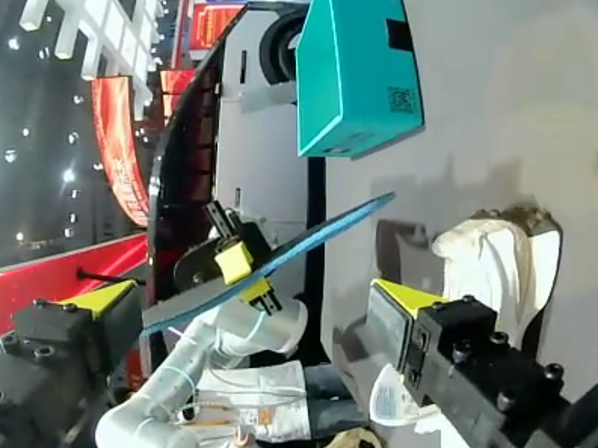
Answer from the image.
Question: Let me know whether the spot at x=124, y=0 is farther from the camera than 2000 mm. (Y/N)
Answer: Y

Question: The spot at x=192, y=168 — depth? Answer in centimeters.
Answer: 268.9

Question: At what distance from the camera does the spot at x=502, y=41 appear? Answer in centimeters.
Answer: 26.2

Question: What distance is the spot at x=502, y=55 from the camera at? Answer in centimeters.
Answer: 26.8

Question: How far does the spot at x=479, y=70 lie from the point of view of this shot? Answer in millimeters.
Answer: 314

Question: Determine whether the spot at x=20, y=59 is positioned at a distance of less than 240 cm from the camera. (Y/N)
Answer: N

